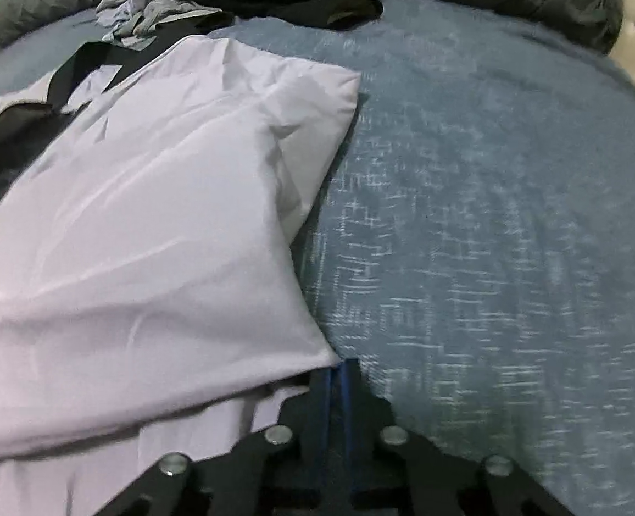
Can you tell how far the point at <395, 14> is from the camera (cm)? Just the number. 37.9
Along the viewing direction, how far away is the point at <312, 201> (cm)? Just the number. 15.8
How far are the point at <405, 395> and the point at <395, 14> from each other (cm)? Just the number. 48.6
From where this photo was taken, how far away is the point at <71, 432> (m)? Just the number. 0.087
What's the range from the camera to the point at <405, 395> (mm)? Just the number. 108
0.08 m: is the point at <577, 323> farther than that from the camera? yes
